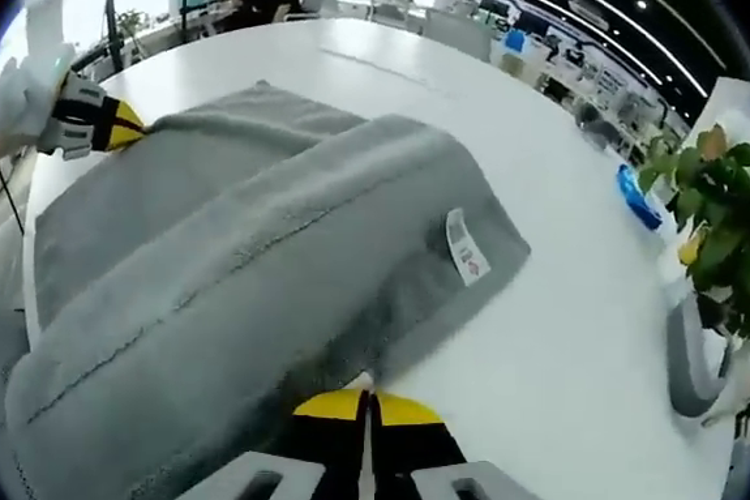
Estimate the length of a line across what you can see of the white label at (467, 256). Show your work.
Physical size ≈ 4.5 cm
Edge pixels: (447, 215), (478, 279)
Apparent size = √((478 − 447)² + (279 − 215)²) = 71 px
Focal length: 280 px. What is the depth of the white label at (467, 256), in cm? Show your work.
Depth = focal length × physical size / apparent size = 280 × 4.5 / 71 = 17.7 cm
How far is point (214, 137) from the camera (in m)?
0.209
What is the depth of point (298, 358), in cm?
11.6
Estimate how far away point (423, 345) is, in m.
0.137
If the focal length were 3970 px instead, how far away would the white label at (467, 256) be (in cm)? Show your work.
Depth = focal length × physical size / apparent size = 3970 × 4.5 / 71 = 251.6 cm
